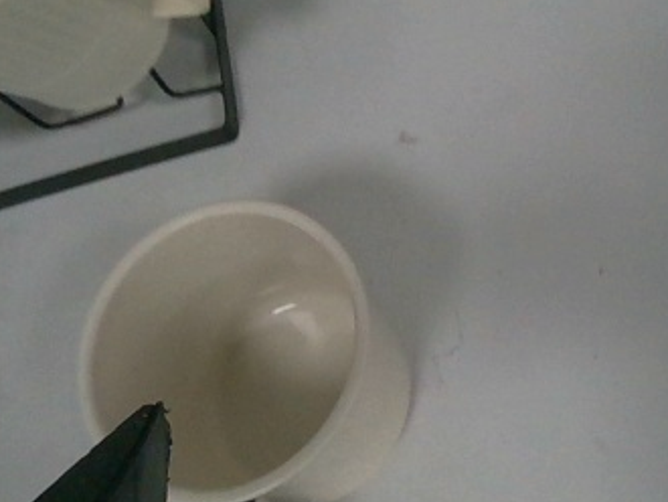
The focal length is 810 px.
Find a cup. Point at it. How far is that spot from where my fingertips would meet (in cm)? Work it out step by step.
Where the fingertips would meet: at (463, 409), depth ≈ 10.0 cm
Cup: at (233, 318), depth ≈ 33.2 cm
Forward = object depth − fingertip depth = 33.2 − 10.0 = 23.2 cm
Right of the fingertips ≈ -7.6 cm
Down from the fingertips ≈ 1.5 cm
Straight-line distance = √(forward² + right² + down²) = √(23.2² + (-7.6)² + 1.5²) = 24.5 cm
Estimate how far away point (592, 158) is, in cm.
34.0
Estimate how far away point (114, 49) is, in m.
0.30
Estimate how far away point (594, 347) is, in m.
0.31
